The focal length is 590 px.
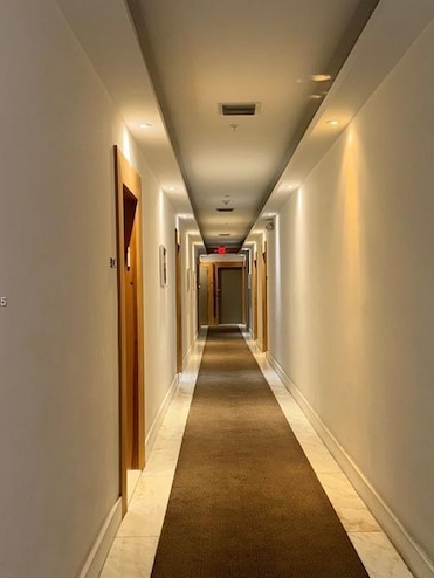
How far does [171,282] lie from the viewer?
8.01m

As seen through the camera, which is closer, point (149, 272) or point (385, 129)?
point (385, 129)

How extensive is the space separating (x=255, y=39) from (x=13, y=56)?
70.6 inches

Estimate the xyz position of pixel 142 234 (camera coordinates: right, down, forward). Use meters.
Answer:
(-0.62, -0.45, 4.99)

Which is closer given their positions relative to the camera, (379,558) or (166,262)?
(379,558)

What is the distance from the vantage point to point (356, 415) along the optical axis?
13.6 feet

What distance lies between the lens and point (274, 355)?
10559 mm

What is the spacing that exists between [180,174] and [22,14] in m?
4.16

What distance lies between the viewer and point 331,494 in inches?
157

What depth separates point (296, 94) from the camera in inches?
168

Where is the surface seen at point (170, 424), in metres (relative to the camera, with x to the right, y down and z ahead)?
(-0.49, 1.42, 6.19)

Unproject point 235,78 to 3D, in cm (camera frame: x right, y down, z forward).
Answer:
(12, -138, 393)

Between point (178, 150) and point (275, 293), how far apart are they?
4783 millimetres

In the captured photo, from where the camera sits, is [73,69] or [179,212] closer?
[73,69]

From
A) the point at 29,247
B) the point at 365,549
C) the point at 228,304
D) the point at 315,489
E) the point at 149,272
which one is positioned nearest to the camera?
the point at 29,247

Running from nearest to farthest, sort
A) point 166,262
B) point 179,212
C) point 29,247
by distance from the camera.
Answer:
point 29,247
point 166,262
point 179,212

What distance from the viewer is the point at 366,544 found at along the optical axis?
3.17 meters

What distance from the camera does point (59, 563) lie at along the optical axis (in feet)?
7.27

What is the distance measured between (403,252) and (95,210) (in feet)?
5.18

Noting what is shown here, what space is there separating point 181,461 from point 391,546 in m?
2.11

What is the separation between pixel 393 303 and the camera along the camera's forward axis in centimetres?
320

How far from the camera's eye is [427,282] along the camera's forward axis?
2658mm

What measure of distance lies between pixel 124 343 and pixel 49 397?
1.74 m
